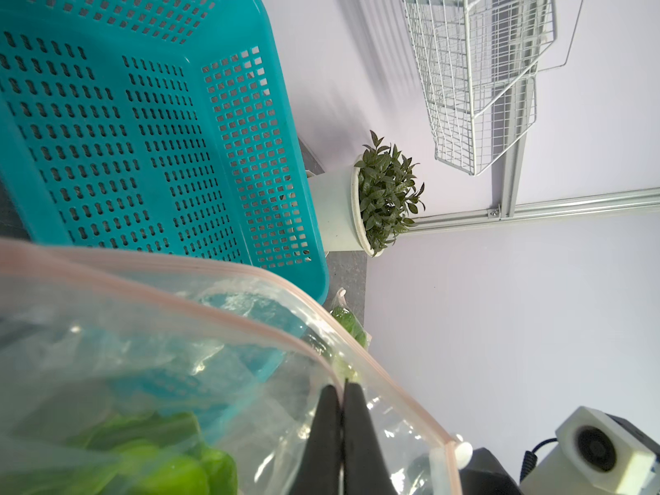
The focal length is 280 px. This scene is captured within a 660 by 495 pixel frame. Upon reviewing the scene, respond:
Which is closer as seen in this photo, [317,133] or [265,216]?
[265,216]

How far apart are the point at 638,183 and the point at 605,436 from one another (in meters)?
0.743

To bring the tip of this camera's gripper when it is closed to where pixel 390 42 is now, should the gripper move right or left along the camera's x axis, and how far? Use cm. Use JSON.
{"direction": "right", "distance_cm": 8.9}

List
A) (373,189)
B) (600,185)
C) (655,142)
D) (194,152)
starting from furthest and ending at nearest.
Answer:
1. (600,185)
2. (655,142)
3. (373,189)
4. (194,152)

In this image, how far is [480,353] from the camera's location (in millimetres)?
692

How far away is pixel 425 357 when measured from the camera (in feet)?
2.418

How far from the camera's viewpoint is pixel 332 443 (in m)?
0.068

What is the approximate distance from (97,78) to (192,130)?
9.5 centimetres

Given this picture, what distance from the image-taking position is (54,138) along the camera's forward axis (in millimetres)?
222

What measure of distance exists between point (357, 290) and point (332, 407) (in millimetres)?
704

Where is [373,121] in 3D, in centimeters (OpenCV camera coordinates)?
(8.7, -23.3, 54.4)

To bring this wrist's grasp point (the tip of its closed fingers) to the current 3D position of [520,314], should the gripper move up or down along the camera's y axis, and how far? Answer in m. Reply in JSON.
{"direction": "down", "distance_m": 0.106}

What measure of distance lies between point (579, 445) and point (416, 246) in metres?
0.705

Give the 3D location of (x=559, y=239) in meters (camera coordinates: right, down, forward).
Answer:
(0.588, -0.021, 0.702)

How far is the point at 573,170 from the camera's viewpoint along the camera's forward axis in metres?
0.603

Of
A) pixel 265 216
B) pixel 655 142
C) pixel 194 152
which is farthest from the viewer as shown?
pixel 655 142

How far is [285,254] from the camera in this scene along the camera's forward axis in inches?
15.27

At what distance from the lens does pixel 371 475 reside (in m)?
0.060

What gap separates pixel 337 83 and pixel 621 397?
0.813m

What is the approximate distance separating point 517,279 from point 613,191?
0.279m

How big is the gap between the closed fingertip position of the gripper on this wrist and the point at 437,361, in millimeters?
722

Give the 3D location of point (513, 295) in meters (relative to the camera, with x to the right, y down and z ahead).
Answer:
(0.468, 0.113, 0.705)

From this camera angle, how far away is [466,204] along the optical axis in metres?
0.772

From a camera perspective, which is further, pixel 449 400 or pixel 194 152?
pixel 449 400

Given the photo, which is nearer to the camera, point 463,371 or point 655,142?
point 655,142

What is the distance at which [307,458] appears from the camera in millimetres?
64

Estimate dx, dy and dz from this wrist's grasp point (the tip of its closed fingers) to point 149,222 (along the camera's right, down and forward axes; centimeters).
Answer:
(-18.5, -7.3, 18.8)
